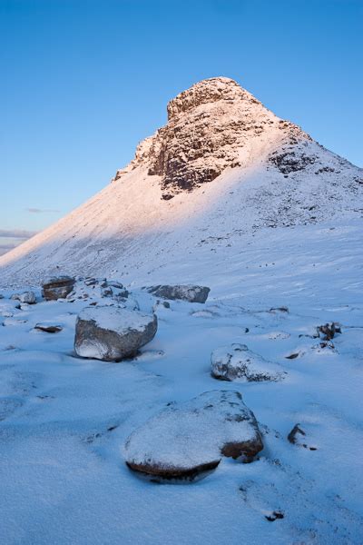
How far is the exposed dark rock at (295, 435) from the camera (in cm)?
287.1
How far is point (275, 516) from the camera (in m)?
2.00
